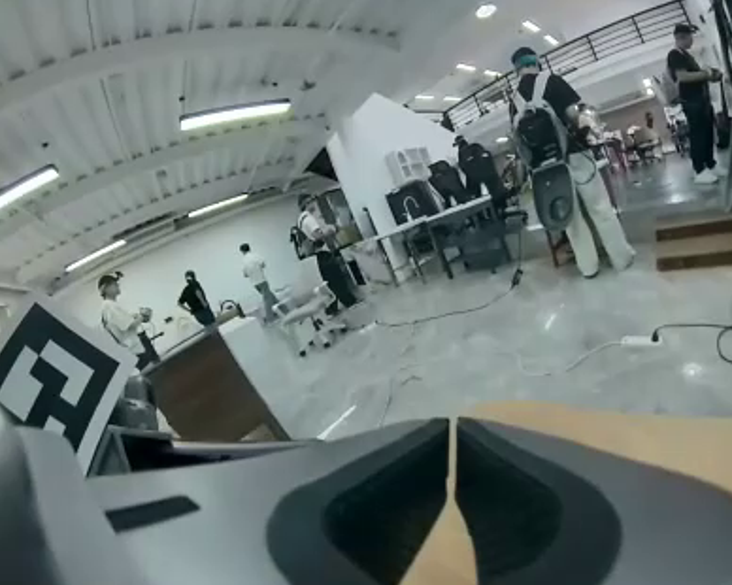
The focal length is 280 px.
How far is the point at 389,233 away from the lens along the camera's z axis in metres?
3.638

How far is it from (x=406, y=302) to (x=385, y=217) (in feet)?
5.617

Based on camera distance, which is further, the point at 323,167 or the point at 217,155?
the point at 323,167

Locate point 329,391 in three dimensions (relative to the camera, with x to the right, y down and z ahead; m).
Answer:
(-0.268, 0.674, 1.974)

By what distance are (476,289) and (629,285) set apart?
4.473ft

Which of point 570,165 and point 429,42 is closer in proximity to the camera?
point 570,165

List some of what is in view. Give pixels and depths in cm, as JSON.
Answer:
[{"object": "table", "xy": [689, 448], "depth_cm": 19.2}]

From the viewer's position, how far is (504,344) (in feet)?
4.802

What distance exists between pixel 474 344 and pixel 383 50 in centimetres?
308.9

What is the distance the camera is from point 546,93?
1.253 m

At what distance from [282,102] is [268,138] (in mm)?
1256

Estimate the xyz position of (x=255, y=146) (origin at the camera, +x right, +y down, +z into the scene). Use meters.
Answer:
(-1.779, -2.178, 4.197)

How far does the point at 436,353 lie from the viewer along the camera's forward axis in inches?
69.12

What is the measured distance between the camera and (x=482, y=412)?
510 millimetres

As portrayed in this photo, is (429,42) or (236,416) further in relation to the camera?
(429,42)

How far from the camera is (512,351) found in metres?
1.357

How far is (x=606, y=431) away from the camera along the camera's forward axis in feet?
1.015

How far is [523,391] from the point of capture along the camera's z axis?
1.056m
